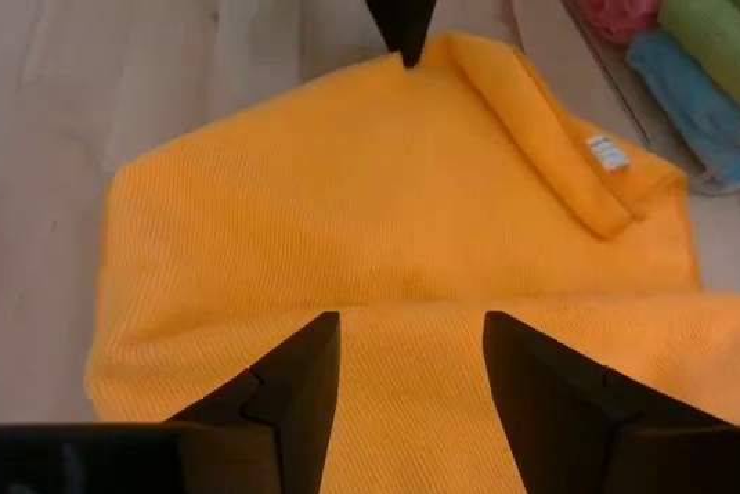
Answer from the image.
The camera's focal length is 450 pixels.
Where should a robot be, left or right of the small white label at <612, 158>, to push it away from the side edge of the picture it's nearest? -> Right.
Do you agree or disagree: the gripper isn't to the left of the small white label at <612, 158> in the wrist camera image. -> Disagree.
